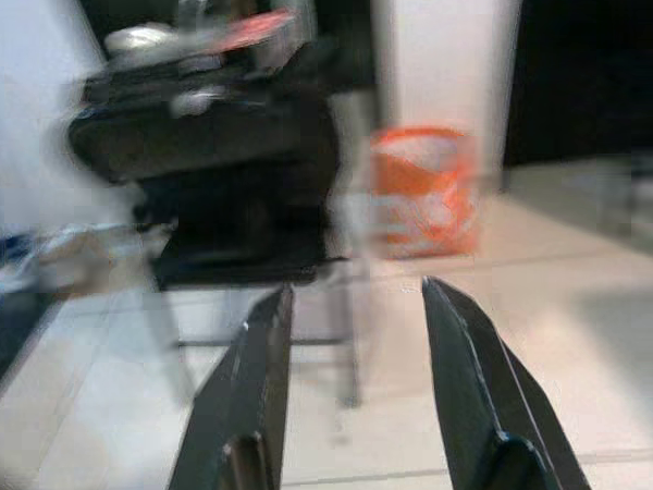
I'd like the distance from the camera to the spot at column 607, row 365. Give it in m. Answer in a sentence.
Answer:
Seen from the camera, the spot at column 607, row 365 lies at a depth of 0.922 meters.
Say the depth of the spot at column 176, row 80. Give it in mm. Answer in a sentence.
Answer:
The spot at column 176, row 80 is at a depth of 780 millimeters.
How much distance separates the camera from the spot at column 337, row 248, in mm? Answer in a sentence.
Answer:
The spot at column 337, row 248 appears at a camera distance of 871 millimeters.
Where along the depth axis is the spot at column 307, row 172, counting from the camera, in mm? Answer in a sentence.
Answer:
Along the camera's viewing axis, the spot at column 307, row 172 is 801 millimeters out.
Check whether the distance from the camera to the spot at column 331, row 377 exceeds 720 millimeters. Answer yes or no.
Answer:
yes
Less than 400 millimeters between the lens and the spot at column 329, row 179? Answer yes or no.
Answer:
no
